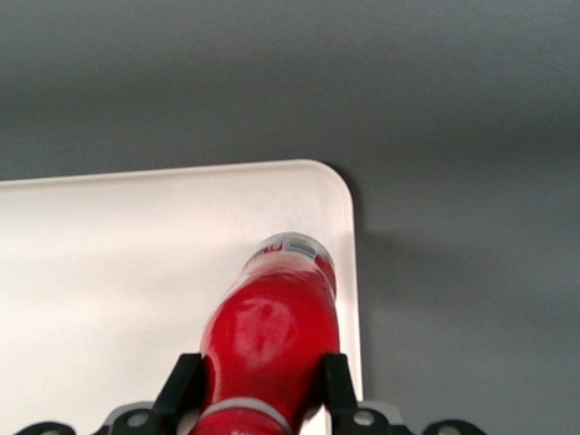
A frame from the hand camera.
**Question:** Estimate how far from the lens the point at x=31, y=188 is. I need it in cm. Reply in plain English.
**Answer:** The point at x=31, y=188 sits about 36.8 cm away.

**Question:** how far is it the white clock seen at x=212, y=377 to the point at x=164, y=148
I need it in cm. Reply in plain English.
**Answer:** This image doesn't seem to have a white clock in it.

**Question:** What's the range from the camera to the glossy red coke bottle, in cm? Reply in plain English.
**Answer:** 14.2 cm, roughly.

